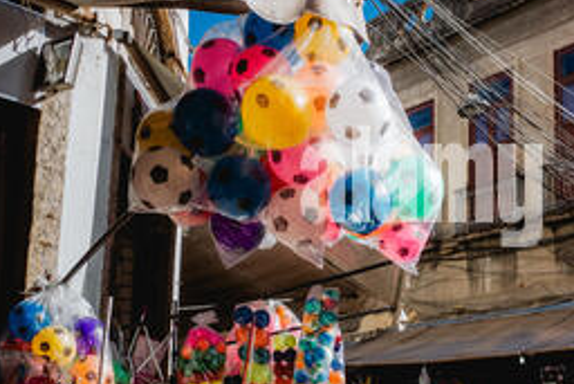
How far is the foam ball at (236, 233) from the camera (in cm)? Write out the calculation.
Edge pixels: (210, 229), (263, 239)
Real size ≈ 29.1 cm
Apparent size = √((263 - 210)² + (239 - 229)²) = 54 px
Focal length ≈ 960 px
Distance from the camera = focal length × real size / apparent size = 960 × 29.1 / 54 = 517.3 cm
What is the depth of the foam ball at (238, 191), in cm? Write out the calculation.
Edge pixels: (205, 187), (271, 187)
Real size ≈ 30.5 cm
Apparent size = 271 - 205 = 66 px
Distance from the camera = focal length × real size / apparent size = 960 × 30.5 / 66 = 443.6 cm
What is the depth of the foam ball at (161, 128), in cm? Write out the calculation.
Edge pixels: (136, 147), (185, 148)
Real size ≈ 23.3 cm
Apparent size = √((185 - 136)² + (148 - 147)²) = 49 px
Distance from the camera = focal length × real size / apparent size = 960 × 23.3 / 49 = 456.5 cm
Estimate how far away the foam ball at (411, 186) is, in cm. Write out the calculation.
Edge pixels: (423, 150), (423, 222)
Real size ≈ 35.1 cm
Apparent size = 222 - 150 = 72 px
Distance from the camera = focal length × real size / apparent size = 960 × 35.1 / 72 = 468.0 cm
